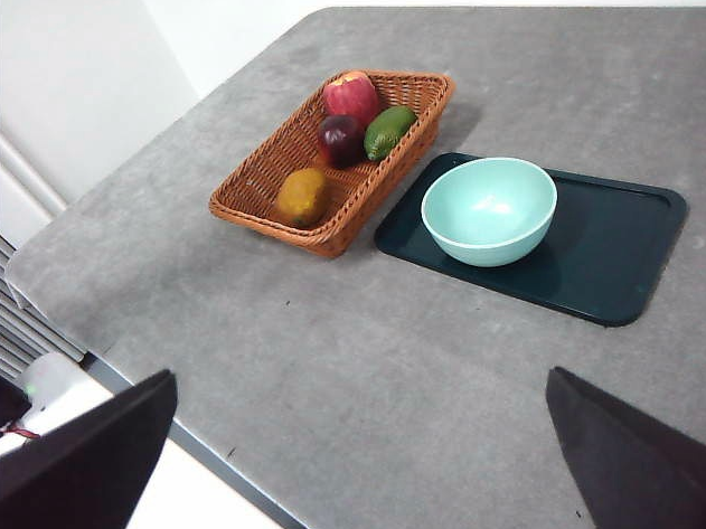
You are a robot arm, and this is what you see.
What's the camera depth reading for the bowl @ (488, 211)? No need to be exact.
51 centimeters
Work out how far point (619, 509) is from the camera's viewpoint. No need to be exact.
9 centimeters
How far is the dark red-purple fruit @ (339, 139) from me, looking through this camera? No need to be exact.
60 centimeters
